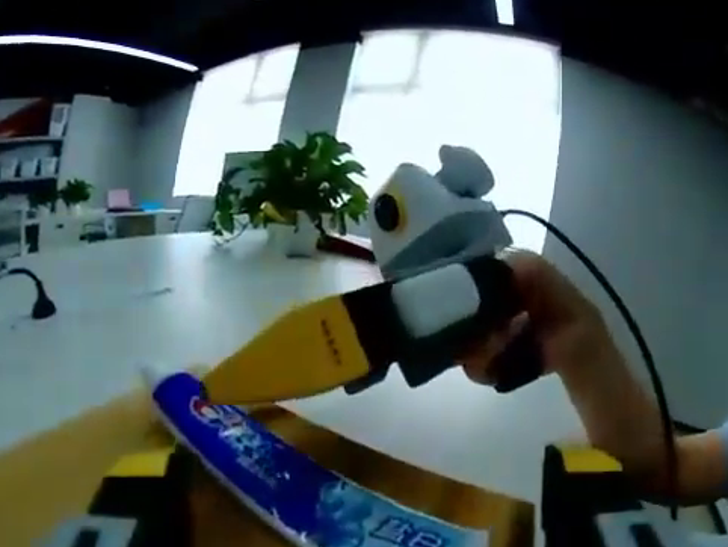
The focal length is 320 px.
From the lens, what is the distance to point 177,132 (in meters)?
3.545

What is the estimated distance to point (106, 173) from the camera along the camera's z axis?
3.570 m

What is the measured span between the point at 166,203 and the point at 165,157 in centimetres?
69.4

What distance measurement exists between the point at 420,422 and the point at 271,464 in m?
0.146

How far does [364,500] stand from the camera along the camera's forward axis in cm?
9.5

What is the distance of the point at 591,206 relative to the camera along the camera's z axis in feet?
6.026

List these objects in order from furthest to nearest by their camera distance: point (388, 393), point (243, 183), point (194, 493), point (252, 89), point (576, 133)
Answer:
point (252, 89) > point (576, 133) > point (243, 183) > point (388, 393) > point (194, 493)

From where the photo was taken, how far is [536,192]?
2051mm

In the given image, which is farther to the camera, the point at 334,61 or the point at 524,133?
the point at 334,61

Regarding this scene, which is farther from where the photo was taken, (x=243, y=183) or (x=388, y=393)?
(x=243, y=183)

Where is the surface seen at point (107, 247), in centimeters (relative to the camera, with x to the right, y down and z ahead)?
(-69.8, -10.2, 66.7)

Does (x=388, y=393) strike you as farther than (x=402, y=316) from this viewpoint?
Yes

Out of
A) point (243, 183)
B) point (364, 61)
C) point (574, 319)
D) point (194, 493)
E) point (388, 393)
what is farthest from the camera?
point (364, 61)

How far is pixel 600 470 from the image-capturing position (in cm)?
6.5

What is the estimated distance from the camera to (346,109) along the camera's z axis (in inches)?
101.27

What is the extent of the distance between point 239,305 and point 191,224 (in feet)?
6.463

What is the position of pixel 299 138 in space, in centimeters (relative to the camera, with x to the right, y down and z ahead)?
(-57.8, -127.7, 275.0)

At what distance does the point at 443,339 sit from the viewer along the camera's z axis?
0.121 m

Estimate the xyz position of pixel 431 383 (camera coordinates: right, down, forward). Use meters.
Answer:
(0.064, 0.101, 0.281)

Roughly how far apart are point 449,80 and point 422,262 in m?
2.653

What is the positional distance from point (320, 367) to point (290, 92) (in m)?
3.289

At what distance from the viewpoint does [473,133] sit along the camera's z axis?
2.190 m

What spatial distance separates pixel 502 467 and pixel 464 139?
2.463 meters
